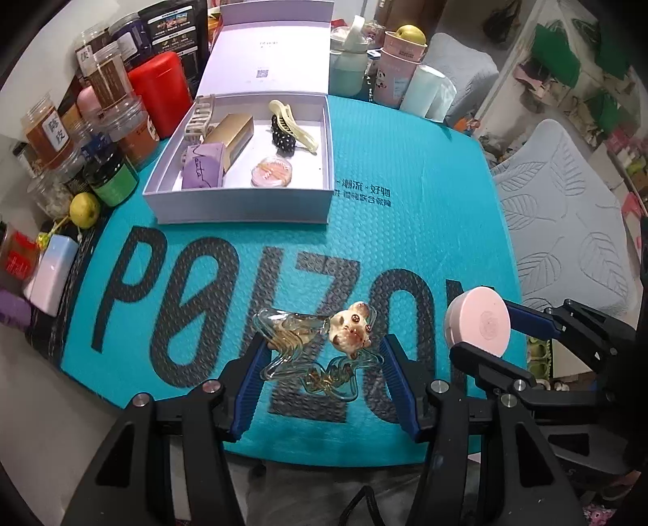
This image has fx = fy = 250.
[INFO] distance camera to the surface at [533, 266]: 13 inches
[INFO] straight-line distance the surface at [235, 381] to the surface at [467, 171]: 19 inches
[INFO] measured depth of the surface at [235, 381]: 3 inches
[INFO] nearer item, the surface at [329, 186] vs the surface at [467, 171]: the surface at [329, 186]
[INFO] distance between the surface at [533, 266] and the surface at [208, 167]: 21 inches
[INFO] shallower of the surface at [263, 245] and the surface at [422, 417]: the surface at [422, 417]
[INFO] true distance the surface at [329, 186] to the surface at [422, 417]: 9 inches
